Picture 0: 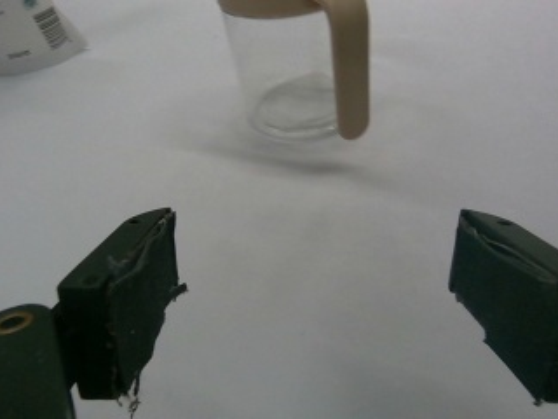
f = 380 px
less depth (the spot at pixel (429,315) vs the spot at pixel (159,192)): the spot at pixel (429,315)
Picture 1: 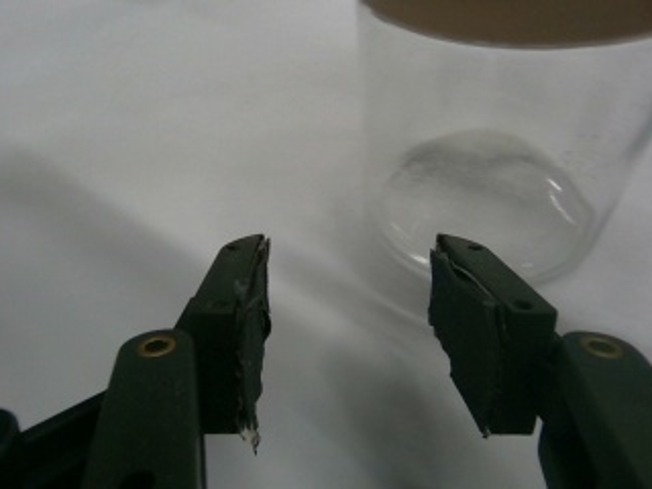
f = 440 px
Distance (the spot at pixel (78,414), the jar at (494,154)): 17.0 cm
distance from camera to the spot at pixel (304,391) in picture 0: 13.8 cm
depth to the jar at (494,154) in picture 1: 18.2 cm
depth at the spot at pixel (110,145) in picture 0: 26.2 cm
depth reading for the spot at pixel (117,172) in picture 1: 19.7 cm
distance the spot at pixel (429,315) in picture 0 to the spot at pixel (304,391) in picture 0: 5.8 cm
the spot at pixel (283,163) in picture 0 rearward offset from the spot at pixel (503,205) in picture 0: 4.3 cm
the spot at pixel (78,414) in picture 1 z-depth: 6.0 cm
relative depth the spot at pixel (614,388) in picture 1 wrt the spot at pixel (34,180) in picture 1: -14.0 cm
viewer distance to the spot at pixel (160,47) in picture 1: 28.2 cm
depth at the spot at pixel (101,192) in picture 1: 18.9 cm
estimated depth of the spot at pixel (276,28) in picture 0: 19.0 cm
